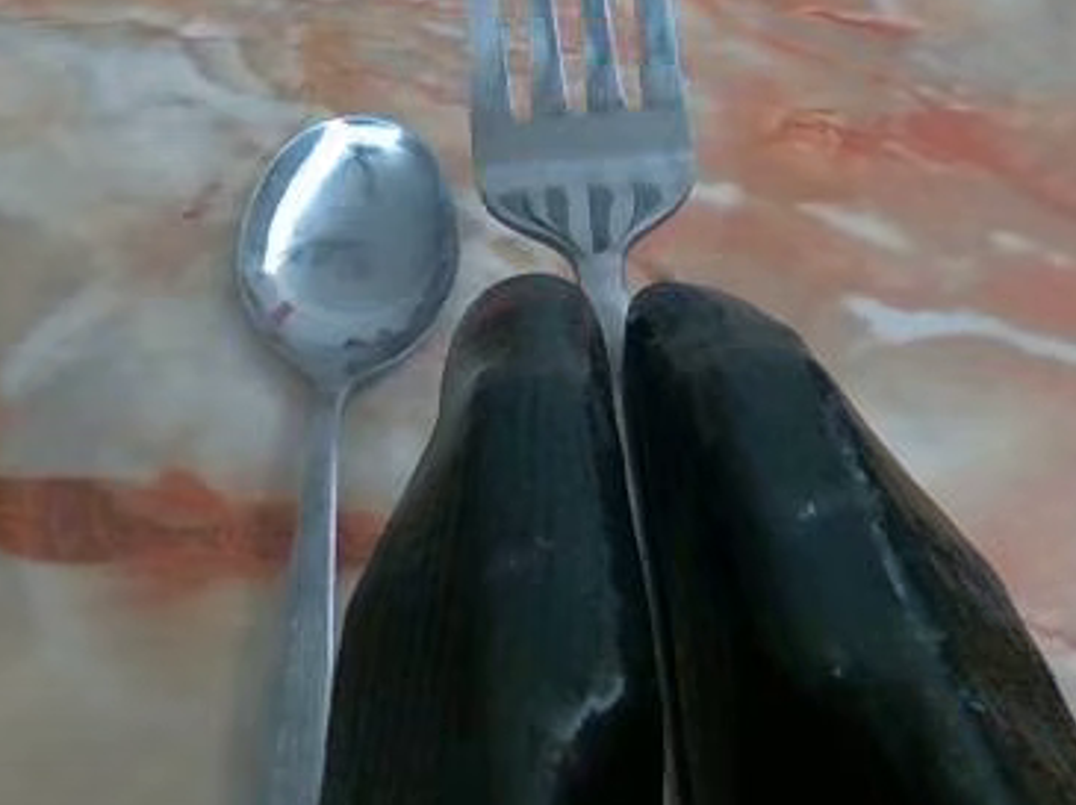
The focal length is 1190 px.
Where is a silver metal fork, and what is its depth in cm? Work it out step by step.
Location: (588, 178)
Opposite edges: (473, 112), (681, 85)
Span in pixels = sqrt((681 - 473)**2 + (112 - 85)**2) = 210 px
Physical span ~ 2.4 cm
Distance = focal length * physical span / span in pixels = 1190 * 2.4 / 210 = 13.6 cm
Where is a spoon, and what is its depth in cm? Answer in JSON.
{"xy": [346, 237], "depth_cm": 21.2}
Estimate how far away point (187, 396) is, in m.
0.201
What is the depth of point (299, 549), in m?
0.178
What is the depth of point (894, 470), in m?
0.072
